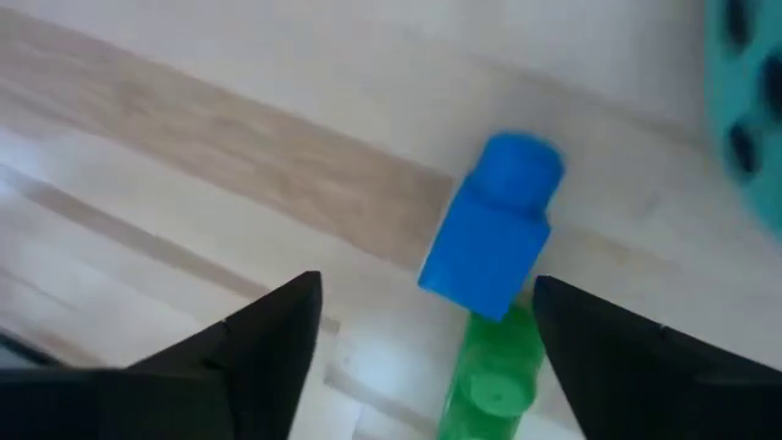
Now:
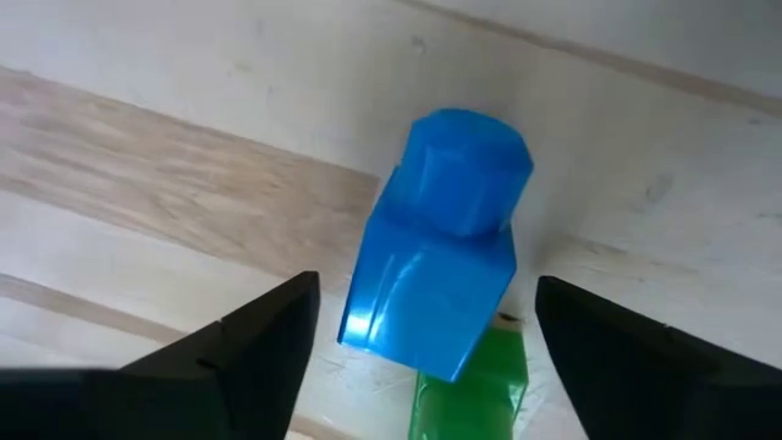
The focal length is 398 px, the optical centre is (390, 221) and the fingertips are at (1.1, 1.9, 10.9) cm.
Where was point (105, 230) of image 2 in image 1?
[238, 202]
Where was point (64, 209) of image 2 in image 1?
[213, 185]
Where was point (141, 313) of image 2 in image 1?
[235, 269]
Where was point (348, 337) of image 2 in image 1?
[423, 282]
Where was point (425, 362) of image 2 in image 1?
[476, 304]
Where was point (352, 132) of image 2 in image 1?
[441, 144]
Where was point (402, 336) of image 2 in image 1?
[462, 283]
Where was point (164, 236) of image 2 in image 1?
[282, 210]
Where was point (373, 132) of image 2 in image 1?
[456, 145]
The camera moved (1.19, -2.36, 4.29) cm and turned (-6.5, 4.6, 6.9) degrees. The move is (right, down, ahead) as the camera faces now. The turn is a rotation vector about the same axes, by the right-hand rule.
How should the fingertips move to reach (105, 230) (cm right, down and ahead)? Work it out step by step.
In image 1: (238, 202)
Lens distortion: small
Without the rotation = (238, 202) rotated by (6.5, -4.6, -6.9) degrees = (194, 176)
Parallax in x = 194 - 105 = 89 px
Pixels from centre = 194 - 390 = -196 px
Depth = (focal length * move right - pixels from centre * move ahead) / parallax = (398 * 1.19 - (-196) * 4.29) / 89 = (473.62 - (-840.84)) / 89 = 1314.46 / 89 = 14.8 cm
Right of the camera = (x - centre x) * depth / focal length = (105 - 390) * 14.8 / 398 = -10.6 cm
Down from the camera = (y - centre y) * depth / focal length = (230 - 221) * 14.8 / 398 = 0.3 cm
Offset = (right, down, depth) - fingertips = (-10.6, 0.3, 14.8) - (1.1, 1.9, 10.9) = (-11.7, -1.6, 3.9) cm
Between the fingers? no
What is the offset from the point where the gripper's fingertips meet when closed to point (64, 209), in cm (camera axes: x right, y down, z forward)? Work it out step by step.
In image 1: (213, 185)
Lens distortion: small
Without the rotation = (213, 185) rotated by (6.5, -4.6, -6.9) degrees = (164, 161)
Parallax in x = 164 - 64 = 100 px
Pixels from centre = 164 - 390 = -226 px
Depth = (focal length * move right - pixels from centre * move ahead) / parallax = (398 * 1.19 - (-226) * 4.29) / 100 = (473.62 - (-969.54)) / 100 = 1443.16 / 100 = 14.4 cm
Right of the camera ≈ -12.0 cm
Down from the camera ≈ -0.4 cm
Offset = (right, down, depth) - fingertips = (-12.0, -0.4, 14.4) - (1.1, 1.9, 10.9) = (-13.1, -2.3, 3.5) cm
Between the fingers? no
